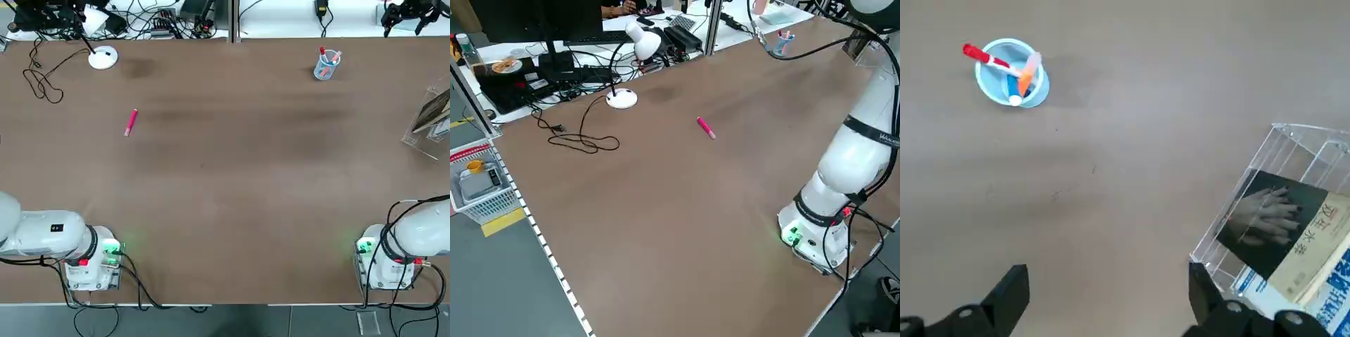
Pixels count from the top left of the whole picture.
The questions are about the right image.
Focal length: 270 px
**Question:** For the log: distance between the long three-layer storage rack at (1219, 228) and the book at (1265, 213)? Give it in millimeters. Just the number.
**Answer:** 107

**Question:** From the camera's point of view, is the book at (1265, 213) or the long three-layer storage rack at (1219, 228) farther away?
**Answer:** long three-layer storage rack

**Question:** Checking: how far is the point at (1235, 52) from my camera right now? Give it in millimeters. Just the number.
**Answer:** 505

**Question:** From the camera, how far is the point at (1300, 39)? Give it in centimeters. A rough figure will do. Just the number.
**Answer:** 52

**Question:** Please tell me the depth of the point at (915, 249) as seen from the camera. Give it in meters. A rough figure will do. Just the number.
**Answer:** 0.49

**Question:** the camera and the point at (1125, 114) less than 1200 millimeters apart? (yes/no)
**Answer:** yes

